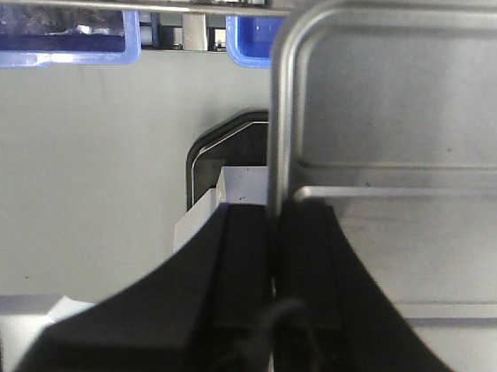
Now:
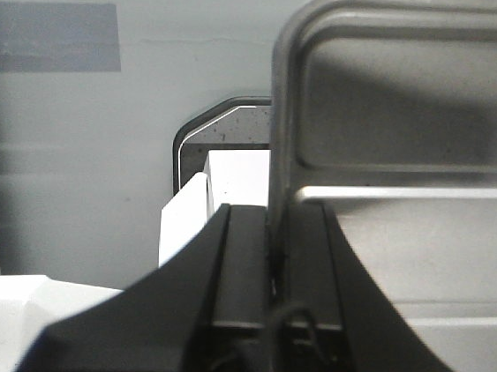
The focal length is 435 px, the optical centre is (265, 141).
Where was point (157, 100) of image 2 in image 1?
[172, 116]
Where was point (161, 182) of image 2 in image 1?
[174, 196]
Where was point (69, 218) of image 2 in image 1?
[83, 231]
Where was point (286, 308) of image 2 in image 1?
on the gripper
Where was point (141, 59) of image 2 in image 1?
[157, 76]
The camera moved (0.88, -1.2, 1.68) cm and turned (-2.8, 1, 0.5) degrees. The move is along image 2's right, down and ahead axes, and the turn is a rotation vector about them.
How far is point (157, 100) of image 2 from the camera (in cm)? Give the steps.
Same point in image 1: (172, 116)
Lens distortion: small
Without the rotation = (172, 116) rotated by (2.8, -1, -0.5) degrees = (163, 95)
Disparity in x = 163 - 157 = 6 px, too small to triangulate
Depth by eye ~ 90.8 cm
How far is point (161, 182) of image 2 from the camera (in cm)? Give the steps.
Same point in image 1: (174, 196)
Lens distortion: small
Without the rotation = (174, 196) rotated by (2.8, -1, -0.5) degrees = (167, 176)
Disparity in x = 167 - 161 = 6 px, too small to triangulate
Depth by eye ~ 95.8 cm
